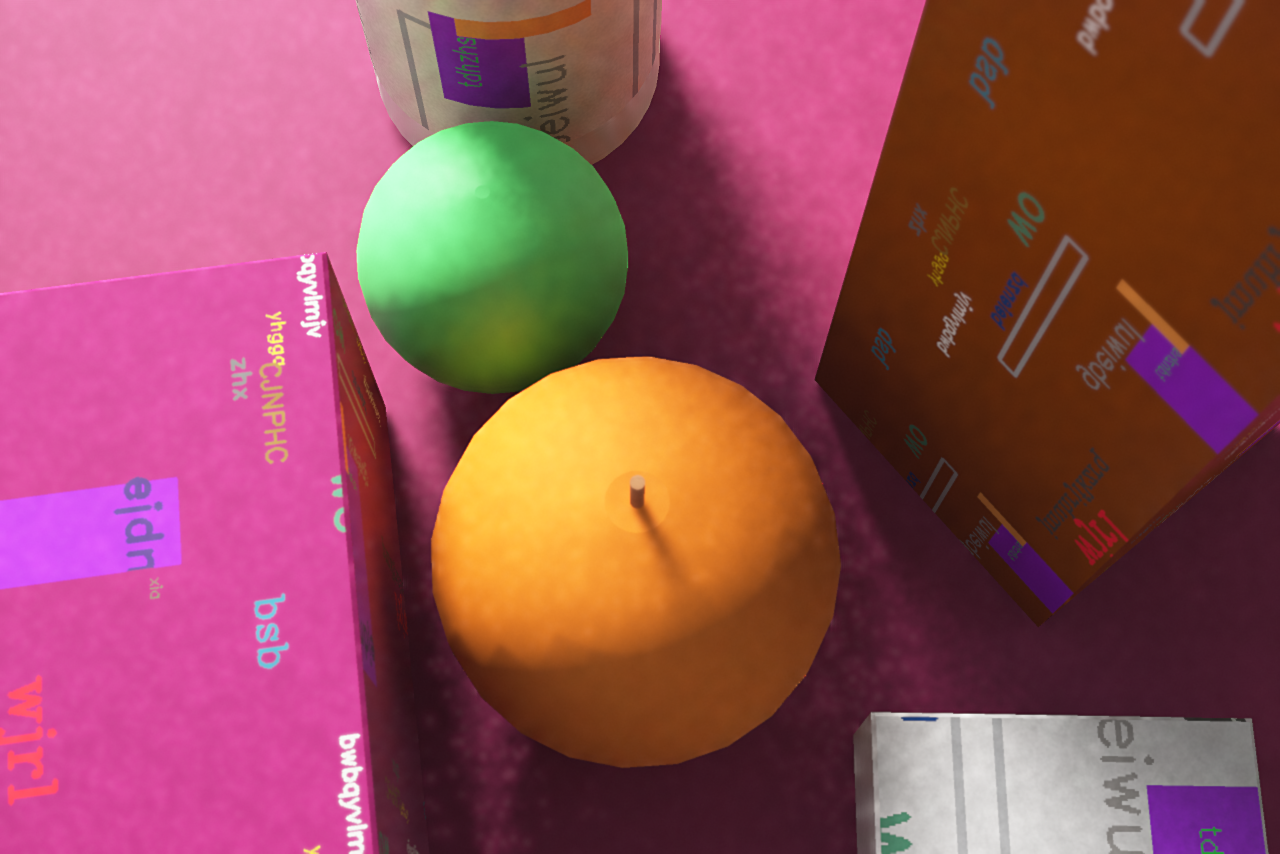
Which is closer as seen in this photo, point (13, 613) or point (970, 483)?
point (13, 613)

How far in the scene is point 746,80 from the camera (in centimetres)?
38.3

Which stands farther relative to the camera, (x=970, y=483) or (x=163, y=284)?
(x=970, y=483)

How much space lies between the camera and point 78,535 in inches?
10.28

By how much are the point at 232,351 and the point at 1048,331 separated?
13.7 cm

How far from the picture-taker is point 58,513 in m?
0.26

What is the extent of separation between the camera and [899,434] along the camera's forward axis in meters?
0.33

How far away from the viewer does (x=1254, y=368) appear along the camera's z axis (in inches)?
8.36

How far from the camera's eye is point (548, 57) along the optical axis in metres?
0.33

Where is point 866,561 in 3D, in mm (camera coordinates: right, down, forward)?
(49, 29, 340)

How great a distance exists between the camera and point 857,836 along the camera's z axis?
12.51 inches

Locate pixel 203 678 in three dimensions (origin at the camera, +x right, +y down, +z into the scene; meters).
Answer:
(-0.070, 0.040, 0.253)

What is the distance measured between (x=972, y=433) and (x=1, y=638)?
0.18 m

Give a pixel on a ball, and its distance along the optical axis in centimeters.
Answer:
(492, 257), 30.5 centimeters

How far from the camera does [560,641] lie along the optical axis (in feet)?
0.88

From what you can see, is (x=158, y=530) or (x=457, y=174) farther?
(x=457, y=174)

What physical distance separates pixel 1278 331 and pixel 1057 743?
121 mm

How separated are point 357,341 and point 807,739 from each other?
0.402 feet
